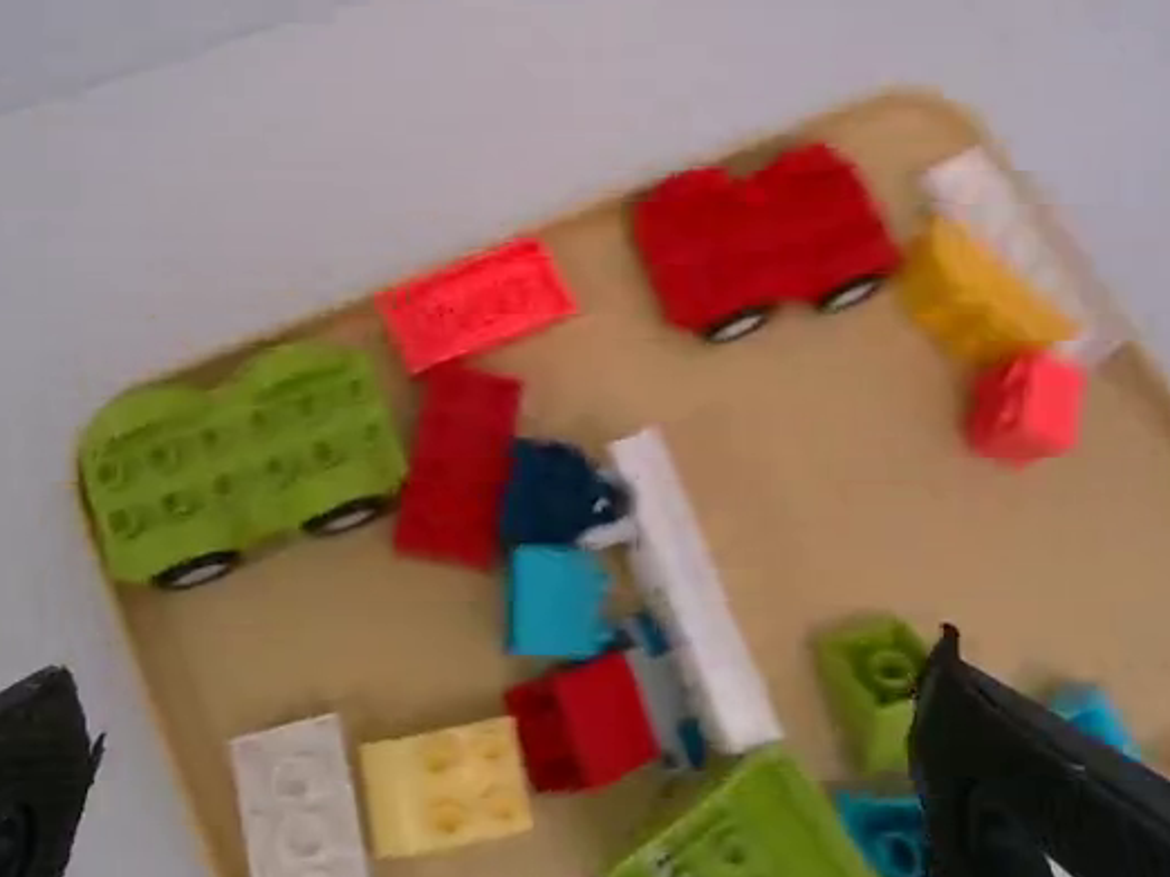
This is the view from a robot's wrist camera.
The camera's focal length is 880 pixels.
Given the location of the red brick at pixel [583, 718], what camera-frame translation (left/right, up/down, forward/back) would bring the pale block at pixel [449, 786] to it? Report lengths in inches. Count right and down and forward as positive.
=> +1.6, -0.8, +0.1
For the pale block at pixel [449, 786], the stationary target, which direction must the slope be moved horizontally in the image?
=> left
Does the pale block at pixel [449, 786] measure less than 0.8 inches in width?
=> No.
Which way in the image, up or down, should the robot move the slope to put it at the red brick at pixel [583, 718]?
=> down
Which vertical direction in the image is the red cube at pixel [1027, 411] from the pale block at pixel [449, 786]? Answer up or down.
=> up
